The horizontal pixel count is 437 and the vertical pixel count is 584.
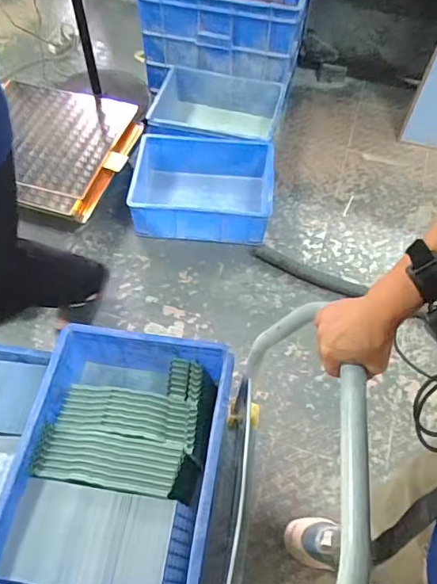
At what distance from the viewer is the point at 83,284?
1.381 m

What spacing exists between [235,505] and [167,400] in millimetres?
342

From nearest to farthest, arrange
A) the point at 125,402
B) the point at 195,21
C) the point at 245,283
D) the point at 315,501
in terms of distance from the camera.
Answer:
the point at 125,402
the point at 315,501
the point at 245,283
the point at 195,21

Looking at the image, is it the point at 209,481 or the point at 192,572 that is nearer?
the point at 192,572

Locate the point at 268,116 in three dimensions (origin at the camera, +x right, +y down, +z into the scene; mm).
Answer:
(212, -756, 2003)

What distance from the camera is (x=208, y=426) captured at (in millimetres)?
882

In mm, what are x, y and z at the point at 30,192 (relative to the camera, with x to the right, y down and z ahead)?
(-620, -327, 1499)

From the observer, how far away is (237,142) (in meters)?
1.748

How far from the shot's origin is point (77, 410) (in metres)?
0.889

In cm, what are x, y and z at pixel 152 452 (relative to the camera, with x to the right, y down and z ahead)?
(-12.2, 29.1, 84.4)

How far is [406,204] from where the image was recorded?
1806 mm

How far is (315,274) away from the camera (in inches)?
63.88

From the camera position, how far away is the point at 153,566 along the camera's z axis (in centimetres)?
75.9

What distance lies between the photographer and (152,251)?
162.3cm

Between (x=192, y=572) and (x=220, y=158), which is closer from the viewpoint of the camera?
(x=192, y=572)

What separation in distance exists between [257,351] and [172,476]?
0.274 m

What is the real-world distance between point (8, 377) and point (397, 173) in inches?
63.88

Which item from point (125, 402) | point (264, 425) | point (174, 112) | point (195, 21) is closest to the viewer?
point (125, 402)

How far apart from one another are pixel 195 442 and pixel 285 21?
154.0 cm

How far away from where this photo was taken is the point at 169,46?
1854 millimetres

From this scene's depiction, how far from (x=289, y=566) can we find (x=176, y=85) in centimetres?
177.9

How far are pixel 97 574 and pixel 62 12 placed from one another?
2.233 metres

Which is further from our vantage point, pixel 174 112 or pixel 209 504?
pixel 174 112
